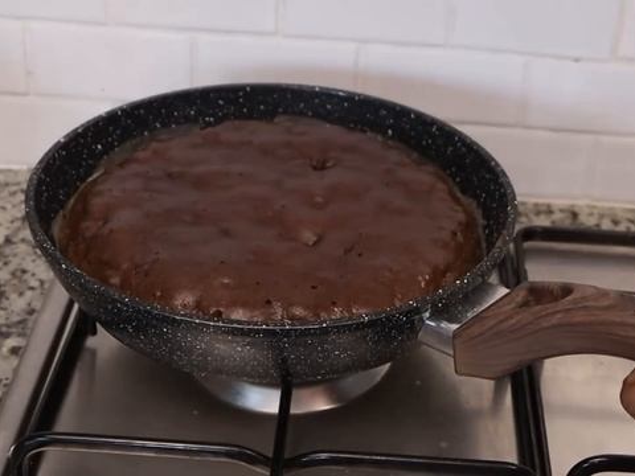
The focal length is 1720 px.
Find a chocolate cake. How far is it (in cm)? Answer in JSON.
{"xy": [271, 221], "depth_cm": 91.2}
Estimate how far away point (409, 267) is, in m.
0.878
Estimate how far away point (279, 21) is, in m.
1.054
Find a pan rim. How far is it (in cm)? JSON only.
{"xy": [244, 324], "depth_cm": 81.5}
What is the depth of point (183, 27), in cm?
106.0
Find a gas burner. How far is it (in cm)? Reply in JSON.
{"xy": [299, 396], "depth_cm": 92.1}
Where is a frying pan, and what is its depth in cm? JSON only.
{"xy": [369, 332], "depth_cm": 83.1}
